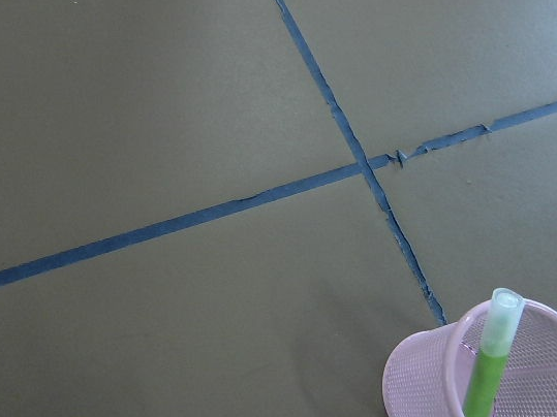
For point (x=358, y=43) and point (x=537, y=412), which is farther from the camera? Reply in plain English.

Looking at point (x=358, y=43) and point (x=537, y=412), the one further back is point (x=358, y=43).

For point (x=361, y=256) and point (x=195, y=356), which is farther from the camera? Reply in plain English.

Looking at point (x=361, y=256) and point (x=195, y=356), the one further back is point (x=361, y=256).

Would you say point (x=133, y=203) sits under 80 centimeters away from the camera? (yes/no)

yes

